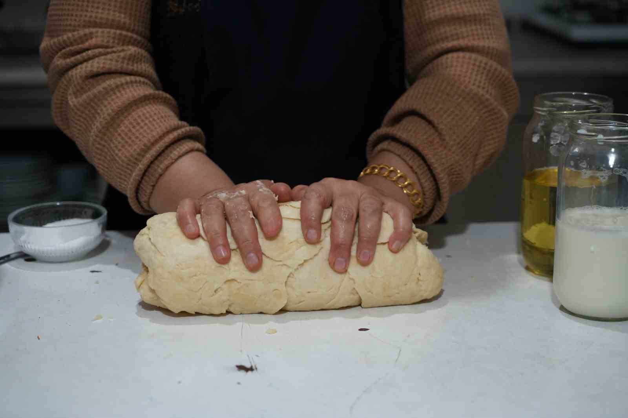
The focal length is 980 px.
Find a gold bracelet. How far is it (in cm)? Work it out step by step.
Pixel: (398, 182)
Endpoints: (372, 164), (422, 202)
Span in pixels = √((422 − 372)² + (202 − 164)²) = 63 px
Physical span ≈ 6.5 cm
Distance = focal length × physical span ÷ span in pixels = 980 × 6.5 ÷ 63 = 101.1 cm
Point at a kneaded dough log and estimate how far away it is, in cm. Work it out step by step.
Pixel: (280, 270)
Endpoints: (144, 270), (441, 275)
Span in pixels = √((441 − 144)² + (275 − 270)²) = 297 px
Physical span ≈ 27.1 cm
Distance = focal length × physical span ÷ span in pixels = 980 × 27.1 ÷ 297 = 89.4 cm
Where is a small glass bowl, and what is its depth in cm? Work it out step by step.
Pixel: (58, 234)
Endpoints: (9, 231), (105, 226)
Span in pixels = √((105 − 9)² + (231 − 226)²) = 96 px
Physical span ≈ 9.7 cm
Distance = focal length × physical span ÷ span in pixels = 980 × 9.7 ÷ 96 = 99.0 cm
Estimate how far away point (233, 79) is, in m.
1.085
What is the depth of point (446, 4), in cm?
105.4
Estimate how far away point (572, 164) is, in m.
0.878
